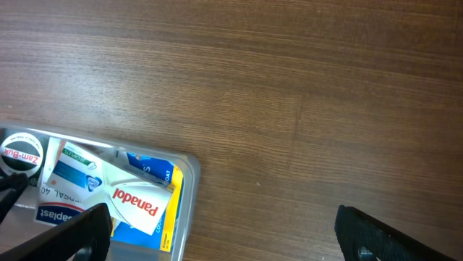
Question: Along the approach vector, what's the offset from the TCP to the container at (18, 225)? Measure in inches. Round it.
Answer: 6 inches

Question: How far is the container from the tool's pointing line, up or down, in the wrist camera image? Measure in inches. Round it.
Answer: Down 7 inches

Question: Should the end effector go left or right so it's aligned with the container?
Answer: Left

